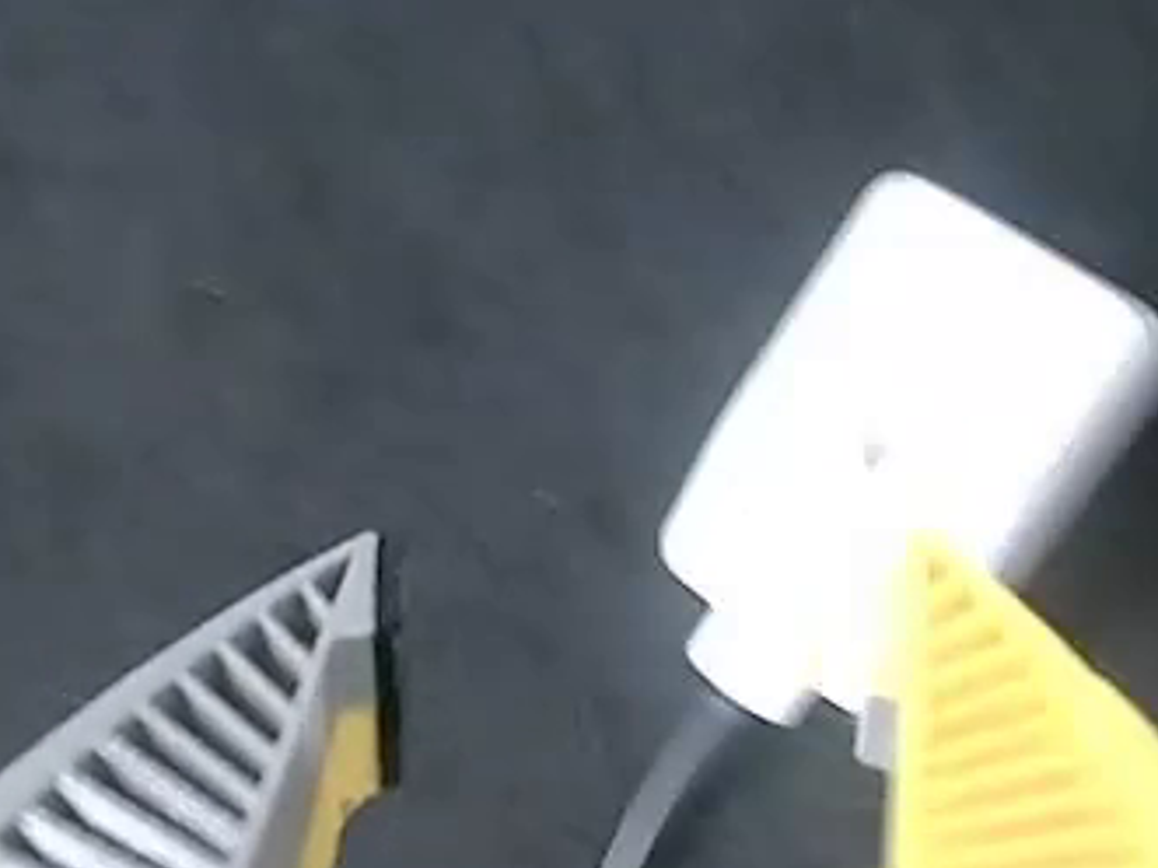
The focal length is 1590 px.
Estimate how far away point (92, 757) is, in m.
0.10
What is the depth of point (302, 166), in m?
0.23
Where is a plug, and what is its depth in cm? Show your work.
Pixel: (953, 379)
Edges: (743, 702), (1045, 247)
Size in the image = sqrt((1045 - 743)^2 + (702 - 247)^2) = 546 px
True size ≈ 5.5 cm
Distance from the camera = focal length * true size / size in the image = 1590 * 5.5 / 546 = 16.0 cm
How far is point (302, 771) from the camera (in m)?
0.10
